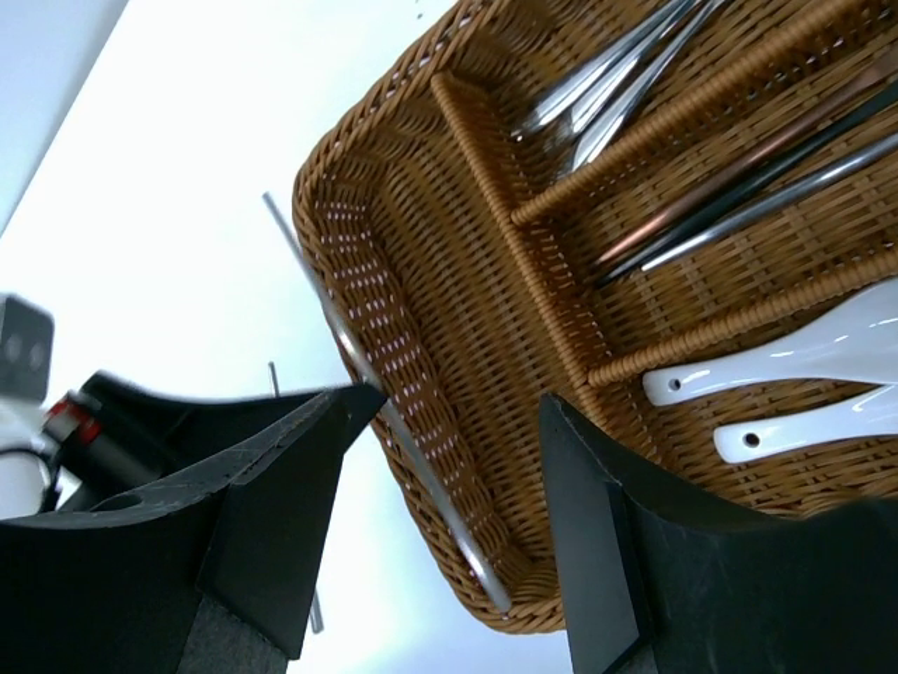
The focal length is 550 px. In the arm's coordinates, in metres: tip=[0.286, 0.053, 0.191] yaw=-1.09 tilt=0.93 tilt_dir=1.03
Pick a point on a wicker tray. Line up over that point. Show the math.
Wicker tray: pixel (446, 246)
Spot straight below the gripper: (637, 338)
Offset right in the image ≈ -0.118 m
Offset up in the image ≈ 0.049 m
Image right, in the arm's axes = (cos(yaw), sin(yaw)) = (cos(-1.09), sin(-1.09)) = (0.462, -0.887)
Image up, in the arm's axes = (-sin(yaw), cos(yaw)) = (0.887, 0.462)
Move = offset right × image right + offset up × image up = -0.118 × (0.462, -0.887) + 0.049 × (0.887, 0.462) = (-0.011, 0.127) m
Goal = tip + move = (0.286, 0.053) + (-0.011, 0.127) = (0.275, 0.180) m
Length of the move = √((-0.011)² + 0.127²) = 0.127 m
Lined up before moving (within 0.02 m)? 0.127 ≥ 0.02, so no
